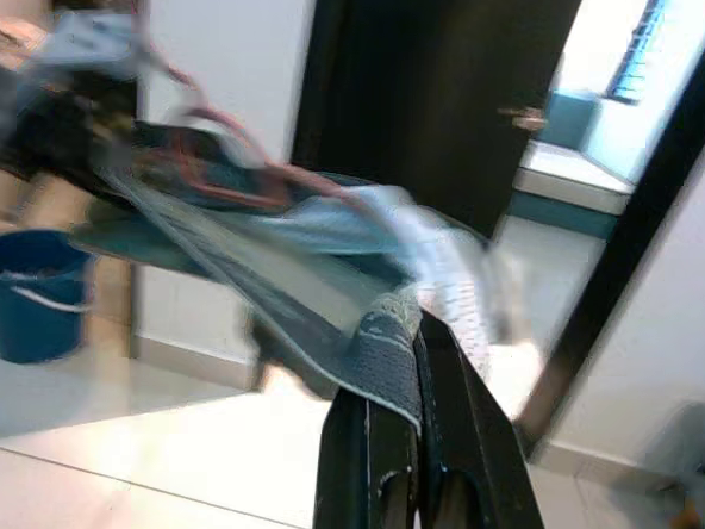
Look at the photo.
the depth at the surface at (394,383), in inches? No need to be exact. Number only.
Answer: 3
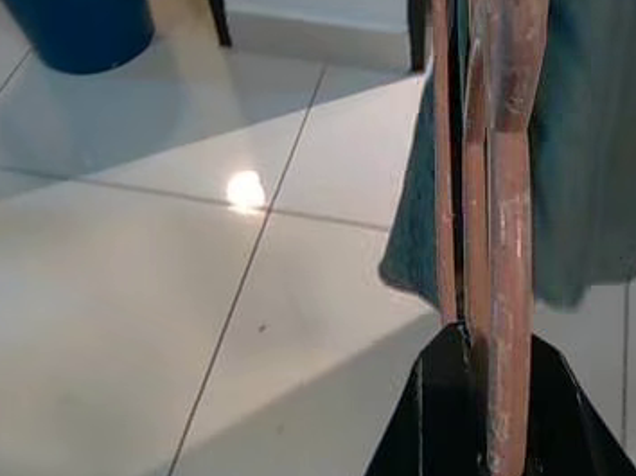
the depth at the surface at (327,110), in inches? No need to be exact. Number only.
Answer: 47
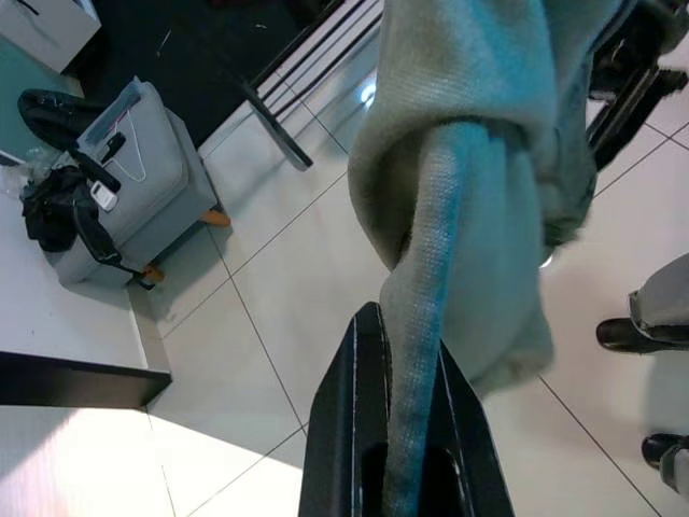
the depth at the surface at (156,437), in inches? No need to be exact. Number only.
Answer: 48
